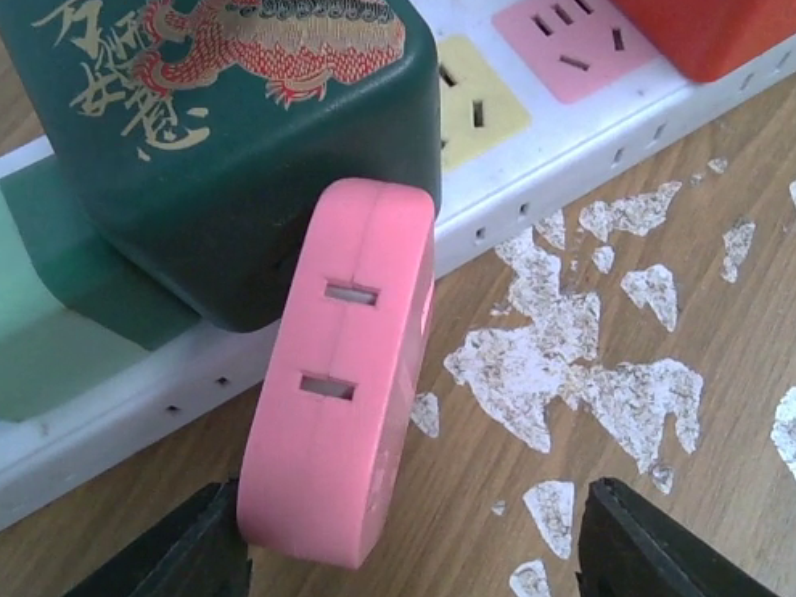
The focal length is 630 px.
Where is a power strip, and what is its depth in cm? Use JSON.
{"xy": [4, 472], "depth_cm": 13.1}
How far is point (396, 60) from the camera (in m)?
0.089
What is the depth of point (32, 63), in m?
0.092
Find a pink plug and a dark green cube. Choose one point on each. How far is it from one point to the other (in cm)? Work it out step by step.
Pink plug: at (340, 383), depth: about 8.1 cm
Dark green cube: at (222, 61), depth: about 8.9 cm
Difference across the image: about 4.8 cm
Depth difference = 8.9 - 8.1 = 0.8 cm
Total distance = sqrt(difference across the image^2 + depth difference^2) = sqrt(4.8^2 + 0.8^2) = 4.9 cm
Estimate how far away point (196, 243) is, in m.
0.094
